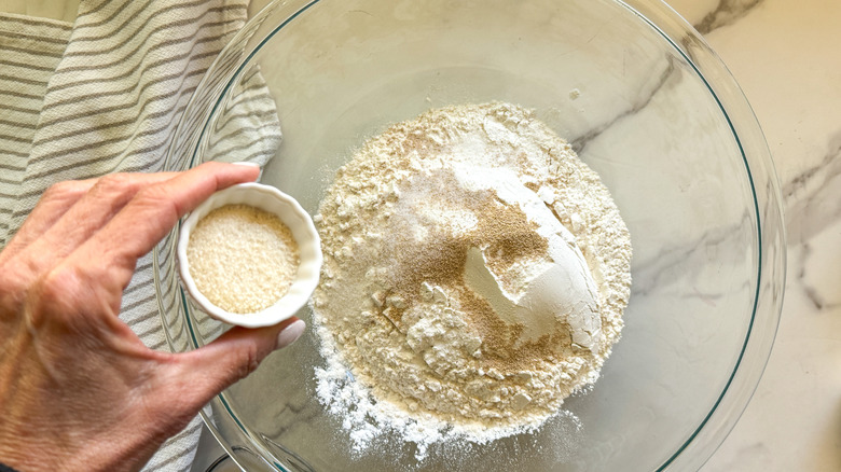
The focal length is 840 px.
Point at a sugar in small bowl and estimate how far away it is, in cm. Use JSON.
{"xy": [249, 255], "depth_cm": 35.8}
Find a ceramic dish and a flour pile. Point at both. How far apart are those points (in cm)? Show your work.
Ceramic dish: at (299, 235), depth ≈ 37.3 cm
Flour pile: at (465, 277), depth ≈ 42.3 cm
Gap in the image plane ≈ 7.9 cm
Depth gap = 42.3 - 37.3 = 5.0 cm
Straight-line distance = √(gap in the image plane² + depth gap²) = √(7.9² + 5.0²) = 9.3 cm
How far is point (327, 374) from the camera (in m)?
0.45
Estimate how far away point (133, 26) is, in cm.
45.9
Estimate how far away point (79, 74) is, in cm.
45.3
